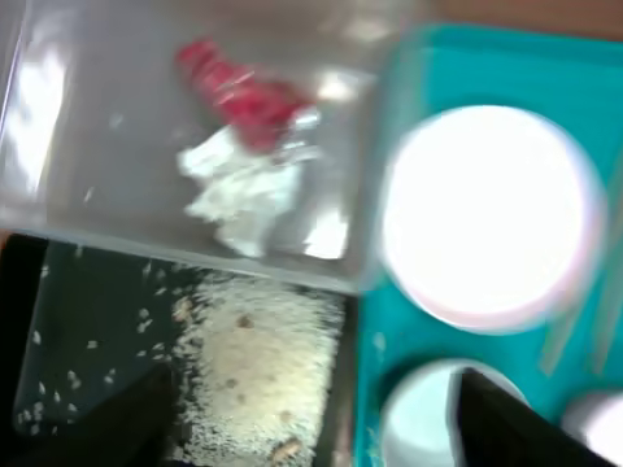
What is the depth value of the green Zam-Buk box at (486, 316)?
I can't see the green Zam-Buk box here.
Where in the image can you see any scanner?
I can't see the scanner here.
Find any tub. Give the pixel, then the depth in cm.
(96, 155), 33.6cm
